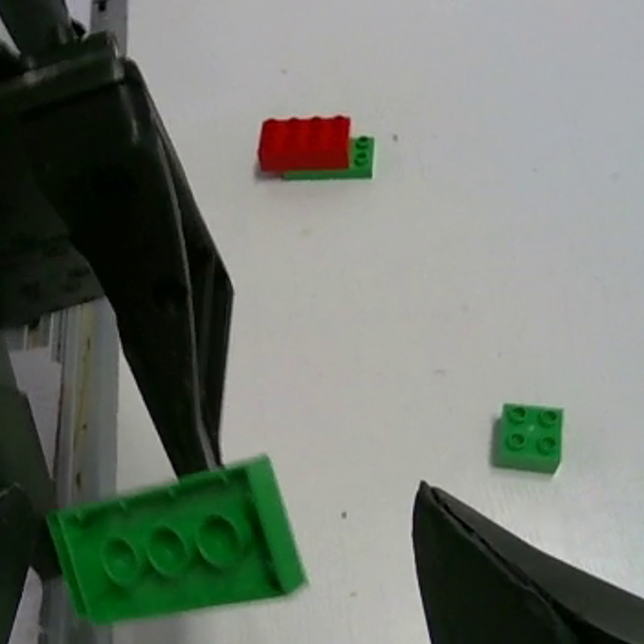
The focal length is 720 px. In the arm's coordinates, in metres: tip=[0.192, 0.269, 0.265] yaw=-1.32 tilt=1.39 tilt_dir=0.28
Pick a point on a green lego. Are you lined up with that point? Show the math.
Green lego: pixel (197, 542)
Spot straight below the gripper: (237, 536)
Offset right in the image ~ -0.010 m
Offset up in the image ~ 0.001 m
Image right, in the arm's axes = (cos(yaw), sin(yaw)) = (cos(-1.32), sin(-1.32)) = (0.248, -0.969)
Image up, in the arm's axes = (-sin(yaw), cos(yaw)) = (0.969, 0.248)
Move = offset right * image right + offset up * image up = -0.010 * (0.248, -0.969) + 0.001 * (0.969, 0.248) = (-0.002, 0.010) m
New position = tip + move = (0.192, 0.269) + (-0.002, 0.010) = (0.190, 0.279) m
Distance to move = sqrt((-0.002)**2 + 0.010**2) = 0.010 m
Lined up (within 0.02 m)? 0.010 < 0.02, so yes
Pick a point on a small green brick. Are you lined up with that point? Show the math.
Small green brick: pixel (358, 169)
Spot straight below the gripper: (237, 536)
Offset right in the image ~ 0.046 m
Offset up in the image ~ 0.346 m
Image right, in the arm's axes = (cos(yaw), sin(yaw)) = (cos(-1.32), sin(-1.32)) = (0.248, -0.969)
Image up, in the arm's axes = (-sin(yaw), cos(yaw)) = (0.969, 0.248)
Move = offset right * image right + offset up * image up = 0.046 * (0.248, -0.969) + 0.346 * (0.969, 0.248) = (0.347, 0.041) m
New position = tip + move = (0.192, 0.269) + (0.347, 0.041) = (0.539, 0.310) m
Distance to move = sqrt(0.347**2 + 0.041**2) = 0.349 m
Lined up (within 0.02 m)? 0.349 >= 0.02, so no
